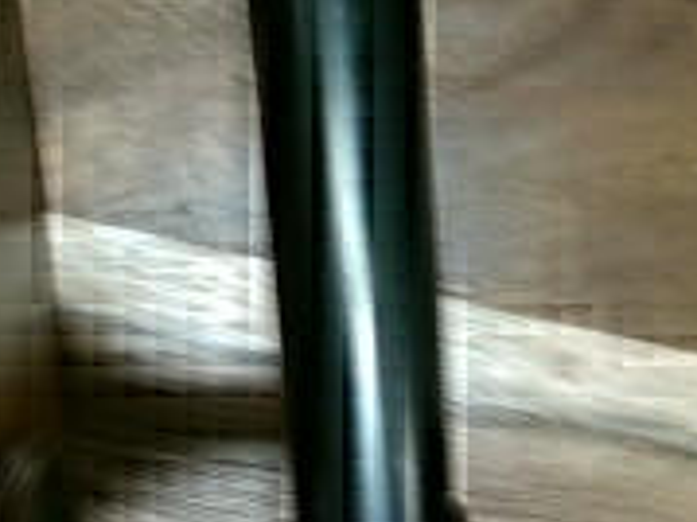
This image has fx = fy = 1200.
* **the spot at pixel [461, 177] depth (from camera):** 21.6 cm
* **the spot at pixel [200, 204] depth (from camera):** 21.2 cm
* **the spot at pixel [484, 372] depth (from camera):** 22.3 cm
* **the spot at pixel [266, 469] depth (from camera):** 22.3 cm
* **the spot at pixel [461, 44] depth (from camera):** 21.2 cm
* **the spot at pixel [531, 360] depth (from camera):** 22.3 cm
